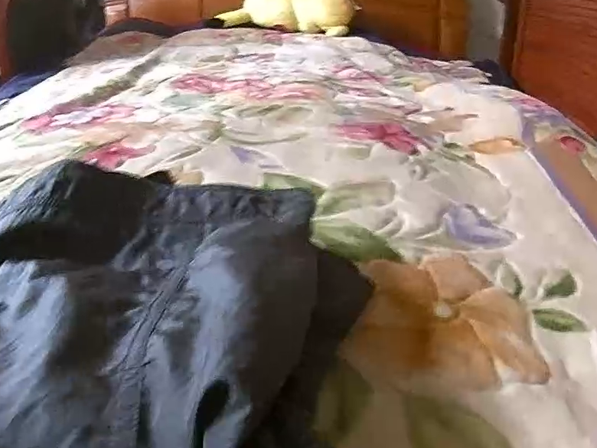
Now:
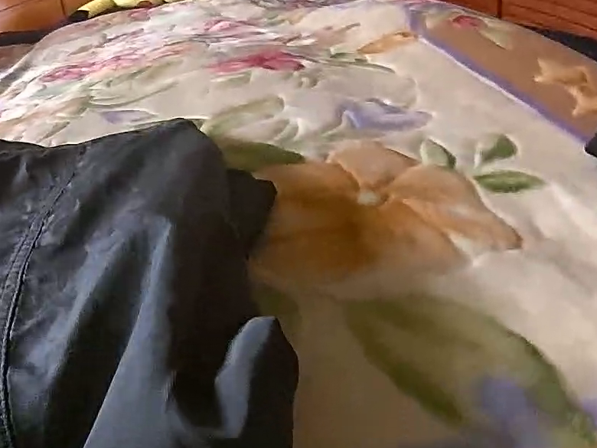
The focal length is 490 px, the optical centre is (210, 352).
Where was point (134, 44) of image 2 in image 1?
[264, 70]
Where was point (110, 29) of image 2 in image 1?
[243, 45]
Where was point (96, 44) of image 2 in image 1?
[227, 57]
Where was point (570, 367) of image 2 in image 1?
out of view
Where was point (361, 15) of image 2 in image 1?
[481, 106]
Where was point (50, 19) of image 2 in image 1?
[186, 17]
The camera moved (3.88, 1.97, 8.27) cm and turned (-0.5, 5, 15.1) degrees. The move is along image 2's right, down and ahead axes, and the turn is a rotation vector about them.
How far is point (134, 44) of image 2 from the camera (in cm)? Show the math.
Same point in image 1: (264, 70)
Lens distortion: too large to triangulate
Depth by eye ≈ 103.4 cm
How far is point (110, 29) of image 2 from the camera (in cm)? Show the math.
Same point in image 1: (243, 45)
Lens distortion: too large to triangulate
Depth by eye ≈ 125.1 cm
